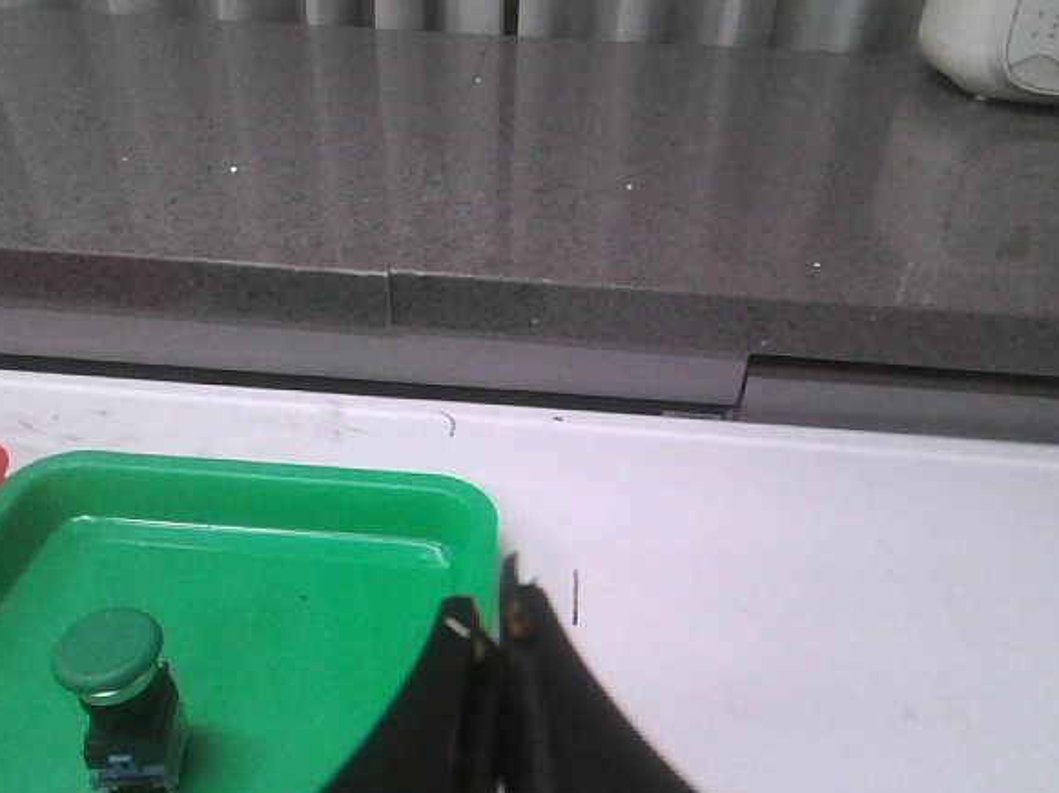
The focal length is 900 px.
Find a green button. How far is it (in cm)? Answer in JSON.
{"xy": [106, 655], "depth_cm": 31.9}
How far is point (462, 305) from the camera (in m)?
0.552
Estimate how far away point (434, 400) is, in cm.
60.1
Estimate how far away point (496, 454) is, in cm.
55.2
